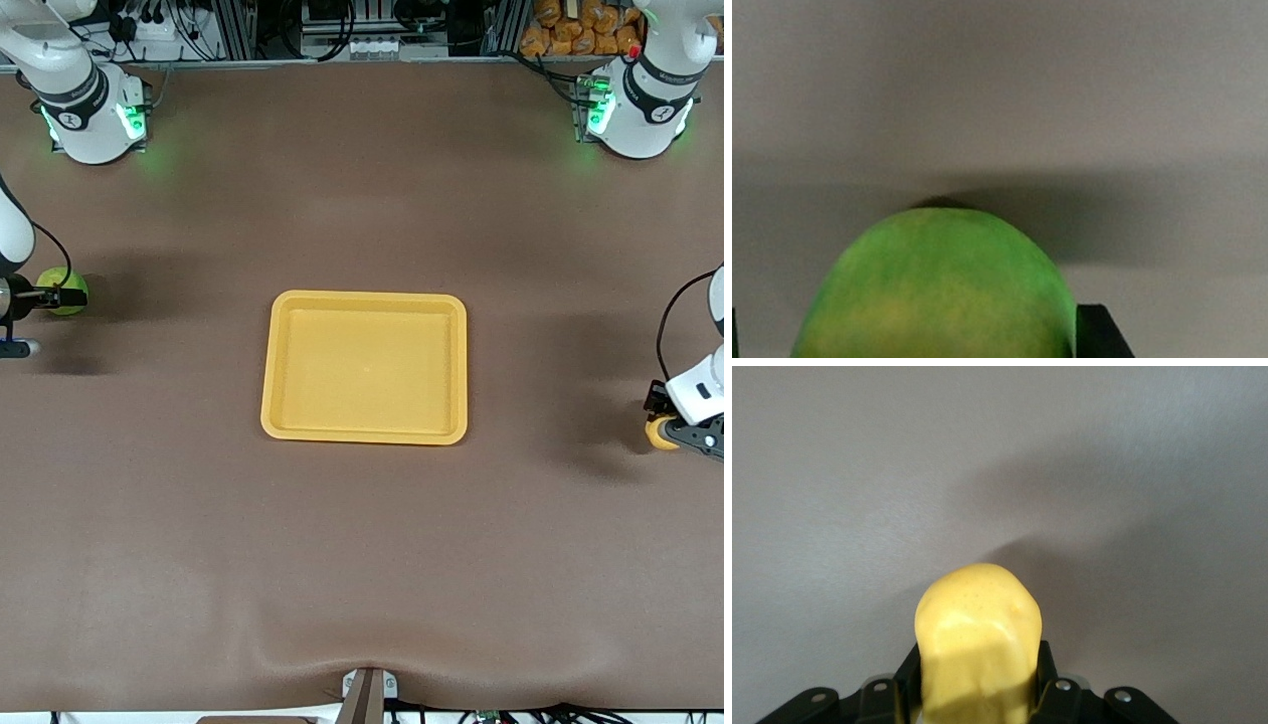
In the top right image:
Q: Along the viewing direction, how far away is the apple near 931,336? Use meters.
A: 0.126
Q: how far is the apple near 931,336 off the gripper centerline, left or right? Use meters. Positive means right.
A: 0.008
